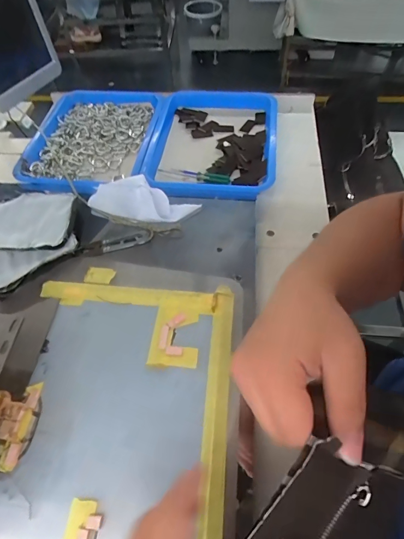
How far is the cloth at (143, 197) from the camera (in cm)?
53.0
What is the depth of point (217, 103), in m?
0.603
